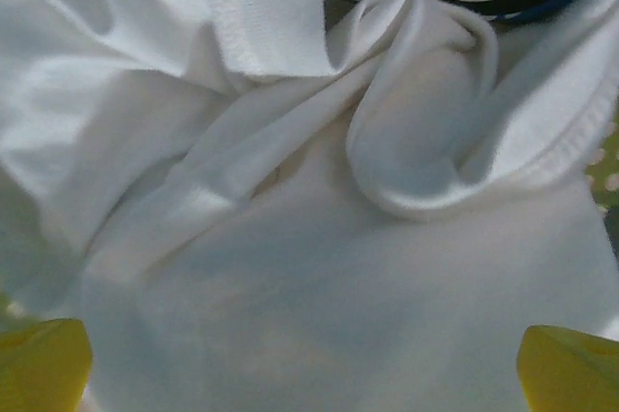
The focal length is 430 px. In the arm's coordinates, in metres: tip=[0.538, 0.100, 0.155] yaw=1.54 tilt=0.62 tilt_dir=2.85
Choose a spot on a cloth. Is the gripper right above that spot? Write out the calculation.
Cloth: at (308, 229)
Going straight down, the gripper lands at: (285, 322)
Error right in the image ≈ 0.007 m
Error up in the image ≈ 0.025 m
Image right, in the arm's axes = (cos(yaw), sin(yaw)) = (cos(1.54), sin(1.54)) = (0.031, 1.000)
Image up, in the arm's axes = (-sin(yaw), cos(yaw)) = (-1.000, 0.031)
Move = error right × image right + error up × image up = 0.007 × (0.031, 1.000) + 0.025 × (-1.000, 0.031) = (-0.025, 0.008) m
Goal = tip + move = (0.538, 0.100) + (-0.025, 0.008) = (0.513, 0.108) m
Length of the move = √((-0.025)² + 0.008²) = 0.026 m
Lined up (within 0.02 m)? 0.026 ≥ 0.02, so no
